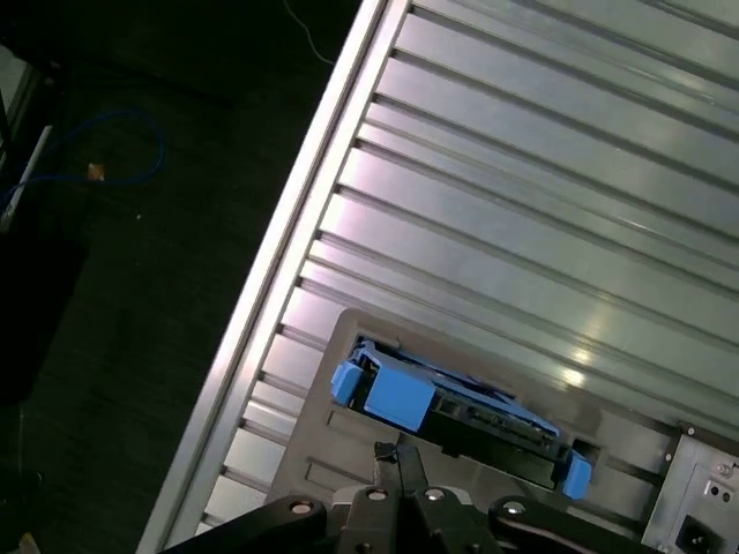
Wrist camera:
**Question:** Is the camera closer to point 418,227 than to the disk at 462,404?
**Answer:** no

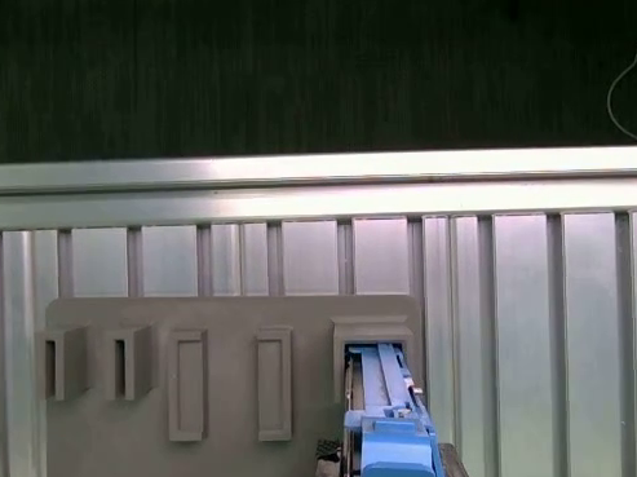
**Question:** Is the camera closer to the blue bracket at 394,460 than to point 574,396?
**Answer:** yes

